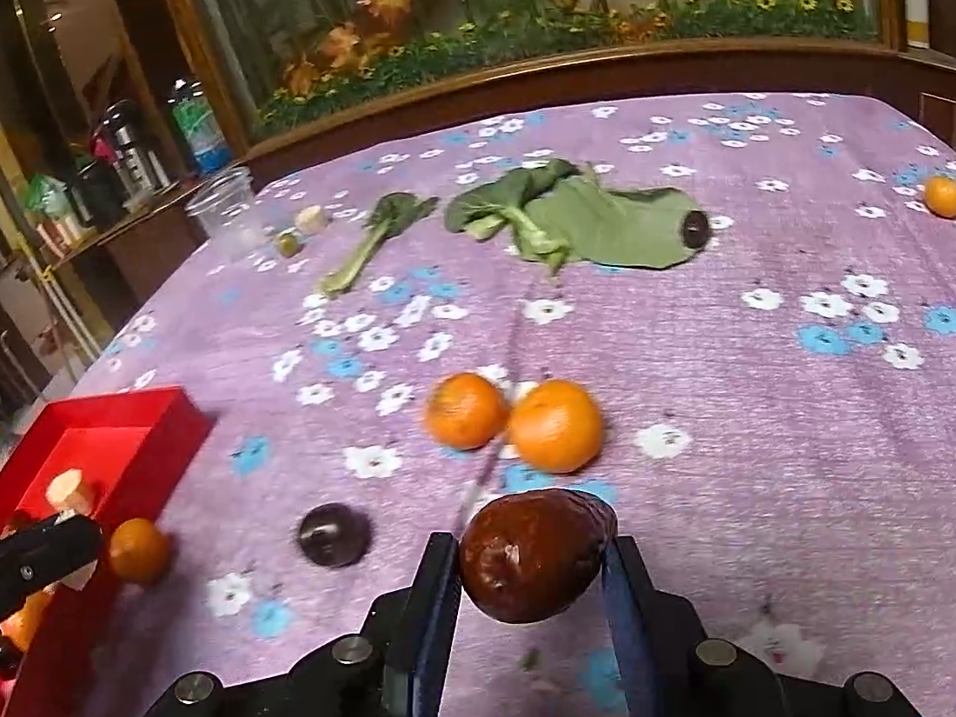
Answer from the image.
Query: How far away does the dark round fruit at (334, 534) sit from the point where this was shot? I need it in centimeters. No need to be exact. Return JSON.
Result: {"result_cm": 19}
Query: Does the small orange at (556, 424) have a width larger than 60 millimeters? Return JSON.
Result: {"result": false}
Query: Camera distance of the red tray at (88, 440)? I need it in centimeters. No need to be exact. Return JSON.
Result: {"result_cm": 33}
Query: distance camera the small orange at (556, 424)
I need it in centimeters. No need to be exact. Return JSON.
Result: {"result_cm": 19}
